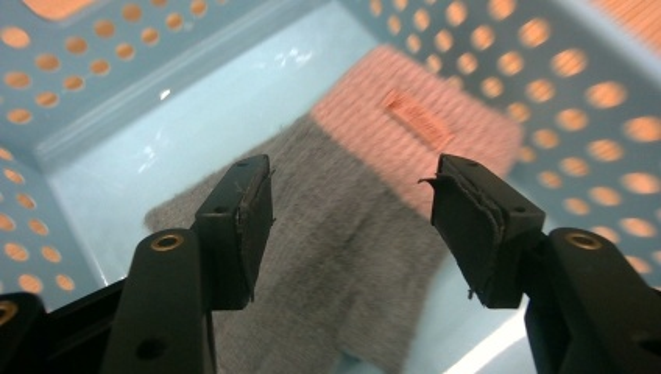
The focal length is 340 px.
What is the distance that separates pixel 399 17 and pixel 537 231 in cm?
14.3

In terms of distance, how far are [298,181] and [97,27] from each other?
0.117 metres

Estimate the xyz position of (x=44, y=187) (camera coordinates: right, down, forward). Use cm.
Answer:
(-14.6, 0.0, 17.1)

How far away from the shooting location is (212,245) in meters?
0.075

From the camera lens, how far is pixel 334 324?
0.157 m

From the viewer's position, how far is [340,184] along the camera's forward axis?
0.166 metres

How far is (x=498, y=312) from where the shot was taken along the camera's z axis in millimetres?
159

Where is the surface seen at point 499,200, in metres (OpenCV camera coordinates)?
(0.039, 0.003, 0.077)

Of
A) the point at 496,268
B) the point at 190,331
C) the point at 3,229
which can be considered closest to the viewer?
the point at 190,331

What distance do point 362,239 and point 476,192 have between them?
0.085 m

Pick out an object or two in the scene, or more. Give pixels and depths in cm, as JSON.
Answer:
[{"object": "grey knitted cloth", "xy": [343, 264], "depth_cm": 16.1}]

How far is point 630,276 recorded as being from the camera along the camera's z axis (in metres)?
0.060

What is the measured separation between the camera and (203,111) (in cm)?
18.9

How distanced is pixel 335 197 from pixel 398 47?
0.306 ft

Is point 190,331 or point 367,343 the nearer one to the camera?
point 190,331

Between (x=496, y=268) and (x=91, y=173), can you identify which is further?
(x=91, y=173)

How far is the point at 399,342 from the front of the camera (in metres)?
0.153

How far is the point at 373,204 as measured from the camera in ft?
0.536
